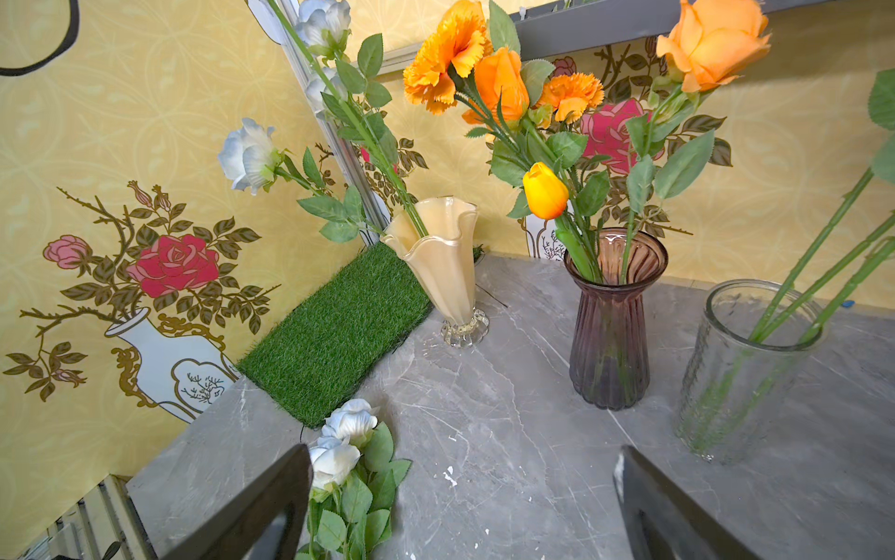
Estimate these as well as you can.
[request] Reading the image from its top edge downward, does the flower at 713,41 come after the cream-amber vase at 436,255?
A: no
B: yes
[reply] A: no
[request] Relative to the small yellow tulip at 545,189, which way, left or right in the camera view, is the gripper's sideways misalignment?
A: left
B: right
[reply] A: left
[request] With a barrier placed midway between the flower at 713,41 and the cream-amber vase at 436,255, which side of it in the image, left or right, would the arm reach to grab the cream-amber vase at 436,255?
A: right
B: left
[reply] B: left
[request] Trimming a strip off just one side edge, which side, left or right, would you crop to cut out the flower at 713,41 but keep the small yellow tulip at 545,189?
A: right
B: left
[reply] A: right
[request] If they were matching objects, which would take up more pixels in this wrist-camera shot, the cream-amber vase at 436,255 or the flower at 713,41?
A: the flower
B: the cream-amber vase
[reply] A: the flower
